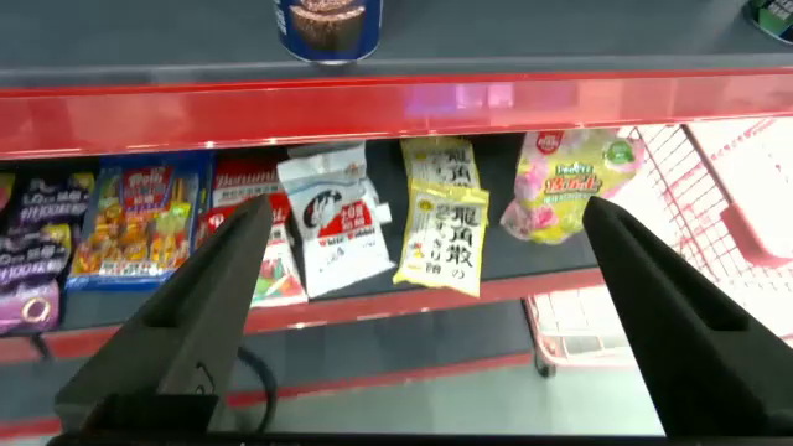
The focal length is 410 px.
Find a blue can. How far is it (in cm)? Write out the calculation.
Location: (328, 29)
Opposite edges: (279, 32), (379, 32)
Size in the image = 379 - 279 = 100 px
Real size ≈ 6.0 cm
Distance = focal length · real size / size in the image = 410 · 6.0 / 100 = 24.6 cm
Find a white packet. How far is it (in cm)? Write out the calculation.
Location: (324, 179)
Opposite edges: (319, 155), (351, 283)
Size in the image = √((351 - 319)² + (283 - 155)²) = 132 px
Real size ≈ 20.8 cm
Distance = focal length · real size / size in the image = 410 · 20.8 / 132 = 64.6 cm
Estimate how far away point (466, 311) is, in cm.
102.5
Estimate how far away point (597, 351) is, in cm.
105.0
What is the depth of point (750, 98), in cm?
31.3
